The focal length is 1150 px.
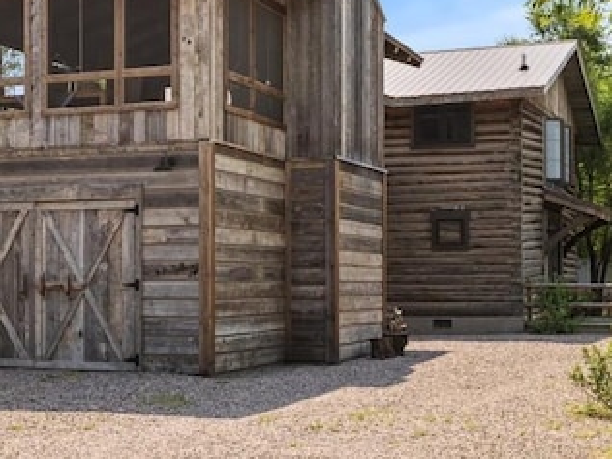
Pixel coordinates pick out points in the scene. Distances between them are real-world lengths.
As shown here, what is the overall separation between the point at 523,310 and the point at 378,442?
17912mm

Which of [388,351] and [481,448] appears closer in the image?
[481,448]

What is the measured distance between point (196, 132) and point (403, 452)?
7.36m

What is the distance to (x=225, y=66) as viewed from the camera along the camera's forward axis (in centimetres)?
1666

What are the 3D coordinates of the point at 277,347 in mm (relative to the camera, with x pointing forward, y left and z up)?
(18740, 457, -1919)

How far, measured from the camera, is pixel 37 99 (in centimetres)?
1706

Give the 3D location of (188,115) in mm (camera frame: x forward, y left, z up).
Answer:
(16298, 1671, 1632)

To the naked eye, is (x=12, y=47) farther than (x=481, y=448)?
Yes

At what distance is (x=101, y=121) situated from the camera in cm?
1672

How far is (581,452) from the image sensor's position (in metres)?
10.2

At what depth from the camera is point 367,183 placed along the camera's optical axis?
68.3 feet

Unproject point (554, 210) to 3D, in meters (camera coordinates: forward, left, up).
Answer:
(31.32, -6.80, 0.53)

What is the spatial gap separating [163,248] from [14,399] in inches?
132

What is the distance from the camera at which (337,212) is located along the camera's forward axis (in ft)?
62.4

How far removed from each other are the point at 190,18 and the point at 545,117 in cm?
1627

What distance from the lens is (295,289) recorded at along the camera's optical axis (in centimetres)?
1900

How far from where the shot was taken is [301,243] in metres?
19.1

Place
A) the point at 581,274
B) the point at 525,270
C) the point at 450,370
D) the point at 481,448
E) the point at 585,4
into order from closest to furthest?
1. the point at 585,4
2. the point at 481,448
3. the point at 450,370
4. the point at 525,270
5. the point at 581,274

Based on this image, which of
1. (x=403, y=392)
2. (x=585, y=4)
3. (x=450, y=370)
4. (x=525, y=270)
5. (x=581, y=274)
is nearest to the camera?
(x=585, y=4)

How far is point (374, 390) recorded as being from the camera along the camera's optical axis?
15.1 meters

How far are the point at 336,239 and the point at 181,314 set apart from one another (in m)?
3.79

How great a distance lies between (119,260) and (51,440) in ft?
19.2
